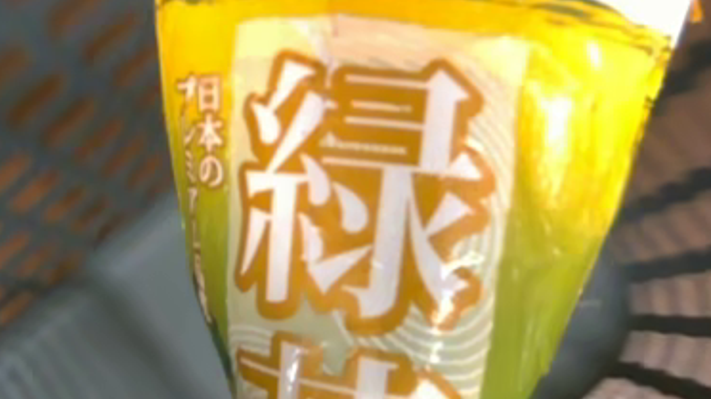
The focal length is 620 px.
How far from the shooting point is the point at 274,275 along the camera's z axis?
5.8 centimetres

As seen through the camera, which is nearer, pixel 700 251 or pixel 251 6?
pixel 251 6

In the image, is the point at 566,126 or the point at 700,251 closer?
the point at 566,126

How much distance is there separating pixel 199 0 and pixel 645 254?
0.281 metres

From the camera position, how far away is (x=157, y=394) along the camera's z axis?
34.2cm

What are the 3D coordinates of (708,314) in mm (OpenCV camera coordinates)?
(148, 48, 259)

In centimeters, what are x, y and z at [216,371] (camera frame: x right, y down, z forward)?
(-7.8, 9.7, 34.2)

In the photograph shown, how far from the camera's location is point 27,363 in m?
0.346

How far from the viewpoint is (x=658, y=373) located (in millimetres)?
275

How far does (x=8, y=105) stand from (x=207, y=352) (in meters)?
0.177

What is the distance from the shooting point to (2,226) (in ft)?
0.894

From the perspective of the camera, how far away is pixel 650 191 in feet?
0.857

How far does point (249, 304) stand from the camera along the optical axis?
0.196 ft

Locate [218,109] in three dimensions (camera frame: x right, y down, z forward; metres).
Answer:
(-0.013, -0.009, 0.062)

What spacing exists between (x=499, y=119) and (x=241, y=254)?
0.027 m

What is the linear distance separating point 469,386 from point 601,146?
0.027 meters

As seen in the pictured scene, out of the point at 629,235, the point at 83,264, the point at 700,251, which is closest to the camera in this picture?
the point at 700,251

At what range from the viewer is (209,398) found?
13.39 inches

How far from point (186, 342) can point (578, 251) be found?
31.4 cm

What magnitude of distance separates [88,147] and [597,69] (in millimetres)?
252

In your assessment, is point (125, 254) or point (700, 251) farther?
point (125, 254)

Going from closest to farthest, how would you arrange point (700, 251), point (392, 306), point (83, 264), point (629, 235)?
point (392, 306), point (700, 251), point (629, 235), point (83, 264)

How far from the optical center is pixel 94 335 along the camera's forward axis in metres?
0.348
